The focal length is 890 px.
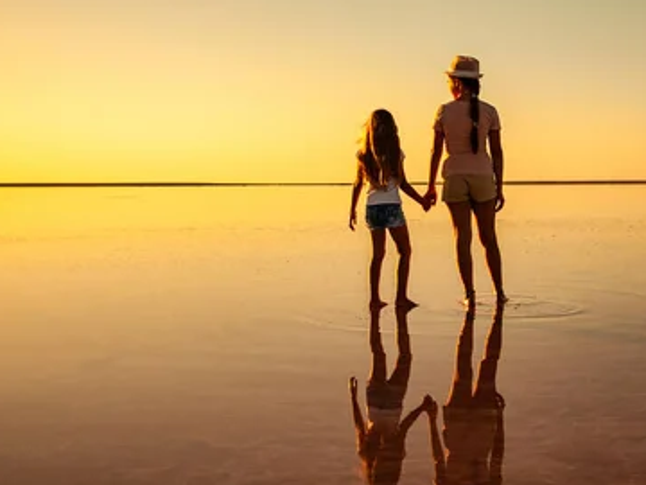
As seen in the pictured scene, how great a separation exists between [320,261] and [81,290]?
522 cm

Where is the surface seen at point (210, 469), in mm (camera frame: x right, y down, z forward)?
(-536, 1095, 4435)

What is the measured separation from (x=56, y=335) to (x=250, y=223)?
22.9 m

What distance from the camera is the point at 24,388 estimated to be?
21.2 ft

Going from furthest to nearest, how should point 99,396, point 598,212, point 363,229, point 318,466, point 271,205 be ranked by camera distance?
point 271,205 > point 598,212 > point 363,229 > point 99,396 > point 318,466

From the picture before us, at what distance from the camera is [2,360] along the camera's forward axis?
7.50 meters

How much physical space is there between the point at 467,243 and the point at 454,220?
367 mm

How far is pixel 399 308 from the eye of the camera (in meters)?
10.2

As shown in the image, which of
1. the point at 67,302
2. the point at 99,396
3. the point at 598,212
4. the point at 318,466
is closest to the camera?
the point at 318,466

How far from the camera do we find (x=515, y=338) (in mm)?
8042

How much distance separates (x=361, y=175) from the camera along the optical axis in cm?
1124

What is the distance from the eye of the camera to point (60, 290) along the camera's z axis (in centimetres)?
1225

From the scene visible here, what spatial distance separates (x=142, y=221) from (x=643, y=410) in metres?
28.5

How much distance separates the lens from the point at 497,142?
10.8 meters

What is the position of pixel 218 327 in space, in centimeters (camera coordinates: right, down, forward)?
(-102, 83, 895)

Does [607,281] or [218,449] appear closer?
[218,449]

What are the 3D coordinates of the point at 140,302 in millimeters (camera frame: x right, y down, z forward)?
(-2160, 712, 10941)

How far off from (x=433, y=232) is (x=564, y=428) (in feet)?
69.5

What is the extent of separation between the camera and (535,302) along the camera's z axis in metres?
10.5

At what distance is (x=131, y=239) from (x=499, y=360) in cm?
1640

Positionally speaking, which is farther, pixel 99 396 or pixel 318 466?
pixel 99 396

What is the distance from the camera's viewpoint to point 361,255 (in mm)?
17744

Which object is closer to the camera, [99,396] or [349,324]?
[99,396]
